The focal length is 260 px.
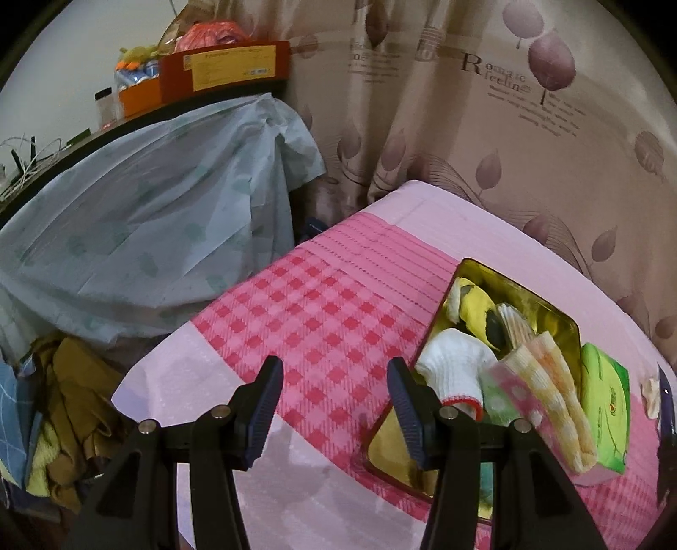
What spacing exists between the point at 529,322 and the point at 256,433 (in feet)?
1.030

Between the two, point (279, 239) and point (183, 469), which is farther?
point (279, 239)

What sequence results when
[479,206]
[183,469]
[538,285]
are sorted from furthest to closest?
[479,206] > [538,285] > [183,469]

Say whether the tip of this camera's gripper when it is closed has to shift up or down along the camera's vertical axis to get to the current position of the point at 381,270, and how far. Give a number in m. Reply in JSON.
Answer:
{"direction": "up", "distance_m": 0.059}

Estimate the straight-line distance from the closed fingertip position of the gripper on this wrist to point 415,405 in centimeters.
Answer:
5.7

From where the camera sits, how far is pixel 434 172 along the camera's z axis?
492mm

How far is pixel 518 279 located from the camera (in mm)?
315

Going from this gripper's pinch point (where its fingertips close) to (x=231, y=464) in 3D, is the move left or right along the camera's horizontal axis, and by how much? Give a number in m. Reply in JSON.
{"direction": "left", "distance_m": 0.031}

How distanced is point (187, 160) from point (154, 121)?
136 millimetres

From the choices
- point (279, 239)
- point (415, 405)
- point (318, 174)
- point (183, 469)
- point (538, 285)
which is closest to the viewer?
point (415, 405)

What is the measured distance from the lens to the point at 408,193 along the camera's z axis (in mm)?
454

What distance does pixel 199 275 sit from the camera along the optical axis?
24.24 inches

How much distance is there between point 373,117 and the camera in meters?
0.441

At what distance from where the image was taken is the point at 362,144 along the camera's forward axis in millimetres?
477

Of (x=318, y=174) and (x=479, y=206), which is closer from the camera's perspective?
(x=479, y=206)

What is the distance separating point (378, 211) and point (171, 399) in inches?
14.92

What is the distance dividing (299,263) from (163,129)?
45.7cm

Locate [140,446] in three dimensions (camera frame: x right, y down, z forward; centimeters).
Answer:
(-5.9, 4.8, 5.2)

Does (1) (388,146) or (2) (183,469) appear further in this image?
(1) (388,146)

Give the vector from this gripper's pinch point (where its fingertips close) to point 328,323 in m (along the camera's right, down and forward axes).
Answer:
(-0.006, -0.003, 0.120)

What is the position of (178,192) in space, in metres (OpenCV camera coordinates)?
(-0.371, -0.236, 0.508)

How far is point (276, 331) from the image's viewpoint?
0.240 m

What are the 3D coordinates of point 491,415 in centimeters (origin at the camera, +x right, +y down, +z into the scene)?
(11.9, 9.3, 15.3)

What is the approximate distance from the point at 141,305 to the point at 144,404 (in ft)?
1.531

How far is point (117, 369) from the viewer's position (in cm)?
51.5

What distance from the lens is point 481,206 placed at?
1.513ft

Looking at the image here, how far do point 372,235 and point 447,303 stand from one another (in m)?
0.153
